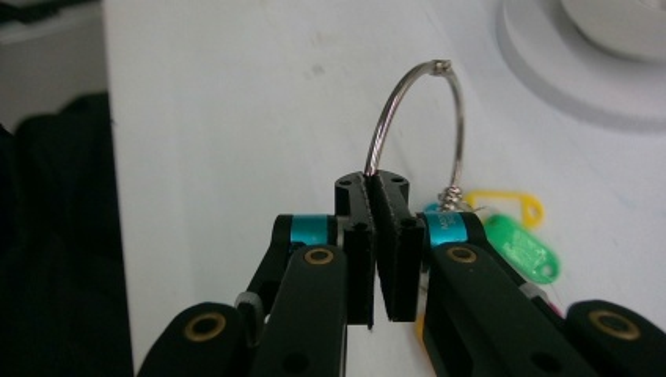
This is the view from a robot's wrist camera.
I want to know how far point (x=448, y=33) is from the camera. Approximately 260 mm.
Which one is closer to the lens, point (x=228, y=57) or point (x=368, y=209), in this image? It looks like point (x=368, y=209) is nearer.
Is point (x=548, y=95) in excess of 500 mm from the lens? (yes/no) No.
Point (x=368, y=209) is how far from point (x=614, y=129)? Around 217 mm.
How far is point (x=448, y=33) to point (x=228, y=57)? My estimate is 172 mm.
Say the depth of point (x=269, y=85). Somewhere near 256 mm.
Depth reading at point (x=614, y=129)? About 218 mm from the camera.
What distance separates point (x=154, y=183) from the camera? 233 mm, roughly.
